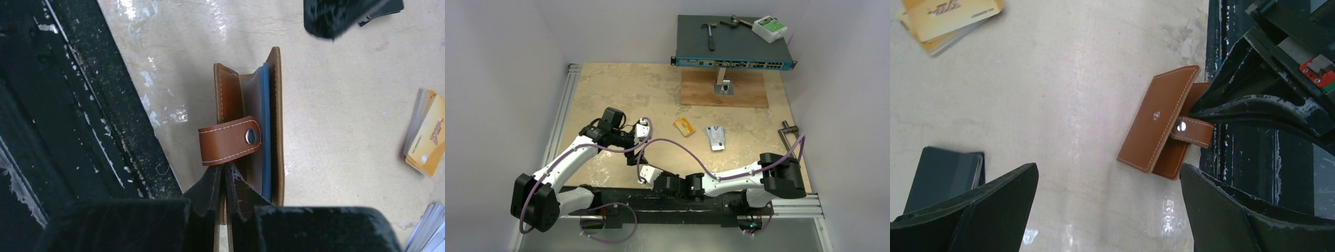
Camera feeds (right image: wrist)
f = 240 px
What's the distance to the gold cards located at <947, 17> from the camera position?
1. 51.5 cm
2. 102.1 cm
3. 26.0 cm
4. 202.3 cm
3. 26.0 cm
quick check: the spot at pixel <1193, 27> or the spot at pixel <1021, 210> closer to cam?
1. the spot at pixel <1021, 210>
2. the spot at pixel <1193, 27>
1. the spot at pixel <1021, 210>
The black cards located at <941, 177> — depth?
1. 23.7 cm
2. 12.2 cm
1. 23.7 cm
